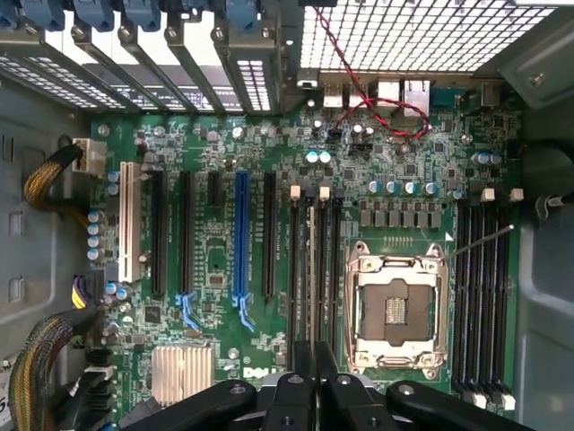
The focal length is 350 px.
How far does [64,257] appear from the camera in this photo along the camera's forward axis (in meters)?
0.247

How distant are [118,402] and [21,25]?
252 millimetres

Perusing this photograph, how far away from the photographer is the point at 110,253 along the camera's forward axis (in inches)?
10.41

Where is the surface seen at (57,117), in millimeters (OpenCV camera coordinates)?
(-156, -70, 238)

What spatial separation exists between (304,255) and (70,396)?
202 millimetres

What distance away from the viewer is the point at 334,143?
26.4 centimetres

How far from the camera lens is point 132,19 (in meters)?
0.143

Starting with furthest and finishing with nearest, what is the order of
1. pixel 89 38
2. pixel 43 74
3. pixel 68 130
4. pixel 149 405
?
1. pixel 68 130
2. pixel 149 405
3. pixel 43 74
4. pixel 89 38

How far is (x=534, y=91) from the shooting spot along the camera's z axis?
20.0 centimetres

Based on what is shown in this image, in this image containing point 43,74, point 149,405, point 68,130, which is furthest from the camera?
point 68,130

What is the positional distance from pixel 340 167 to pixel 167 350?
187mm

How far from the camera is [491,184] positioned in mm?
259

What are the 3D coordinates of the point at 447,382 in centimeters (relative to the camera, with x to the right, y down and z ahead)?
(12.3, 12.4, 26.6)

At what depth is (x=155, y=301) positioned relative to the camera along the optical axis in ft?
0.872

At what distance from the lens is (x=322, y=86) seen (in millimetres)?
249

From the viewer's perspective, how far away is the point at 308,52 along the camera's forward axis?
202 mm

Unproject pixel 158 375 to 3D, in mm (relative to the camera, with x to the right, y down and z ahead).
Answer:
(-95, 116, 260)

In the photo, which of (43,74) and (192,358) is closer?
(43,74)

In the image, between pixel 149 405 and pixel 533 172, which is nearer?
pixel 149 405

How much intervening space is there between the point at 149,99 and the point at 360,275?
192 millimetres

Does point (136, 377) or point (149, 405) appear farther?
point (136, 377)

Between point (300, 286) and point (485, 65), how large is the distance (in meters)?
0.189

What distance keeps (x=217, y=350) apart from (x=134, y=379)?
0.220ft
